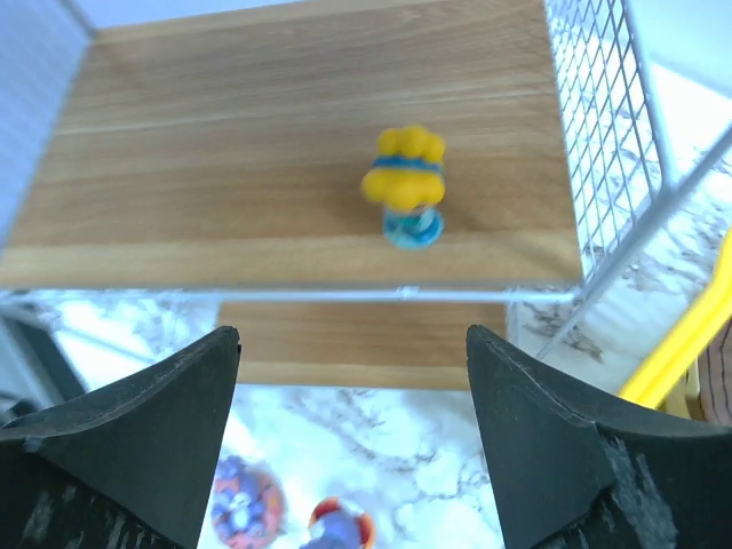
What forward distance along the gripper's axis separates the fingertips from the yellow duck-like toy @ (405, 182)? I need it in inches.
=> Looks like 1.9 inches.
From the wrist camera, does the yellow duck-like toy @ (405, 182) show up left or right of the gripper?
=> Right, I think.
